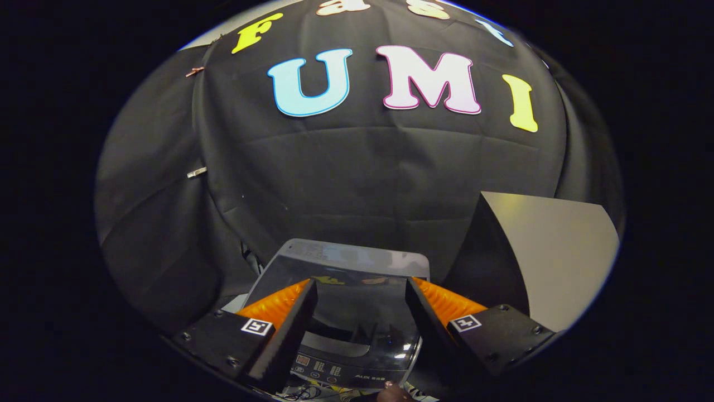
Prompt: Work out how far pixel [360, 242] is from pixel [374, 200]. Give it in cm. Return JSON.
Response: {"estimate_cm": 25.8}

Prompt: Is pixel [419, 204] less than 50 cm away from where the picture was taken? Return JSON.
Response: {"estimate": false}

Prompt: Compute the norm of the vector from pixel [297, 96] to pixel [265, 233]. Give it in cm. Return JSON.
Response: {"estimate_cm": 81.0}

